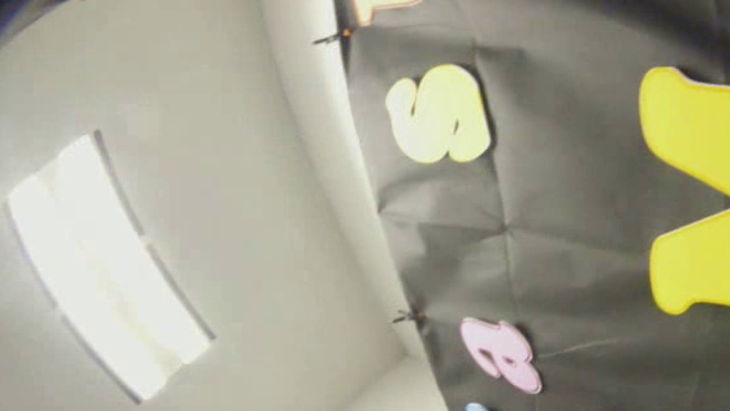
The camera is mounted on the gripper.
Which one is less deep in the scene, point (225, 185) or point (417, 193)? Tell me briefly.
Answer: Point (417, 193) is nearer.
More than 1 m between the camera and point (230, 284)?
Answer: Yes.
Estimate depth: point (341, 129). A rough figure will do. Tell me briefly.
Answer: Somewhere near 1.7 m.
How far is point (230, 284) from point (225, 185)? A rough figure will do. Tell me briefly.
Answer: Estimated: 0.5 m.
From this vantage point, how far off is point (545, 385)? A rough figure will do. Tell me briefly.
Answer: Estimated at 0.7 m.
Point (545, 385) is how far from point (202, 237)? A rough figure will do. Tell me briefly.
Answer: That's roughly 1.6 m.
